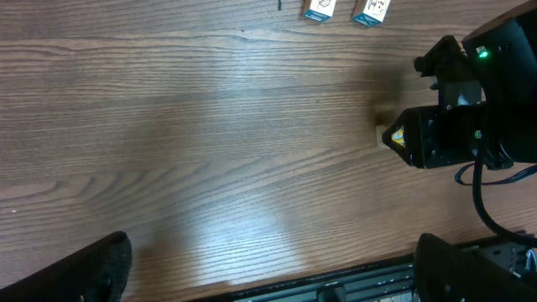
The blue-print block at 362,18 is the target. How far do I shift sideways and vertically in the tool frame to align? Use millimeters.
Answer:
Shift 120 millimeters to the right and 73 millimeters up.
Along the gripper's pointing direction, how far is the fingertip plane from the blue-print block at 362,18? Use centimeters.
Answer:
The blue-print block at 362,18 is 31.7 centimeters ahead.
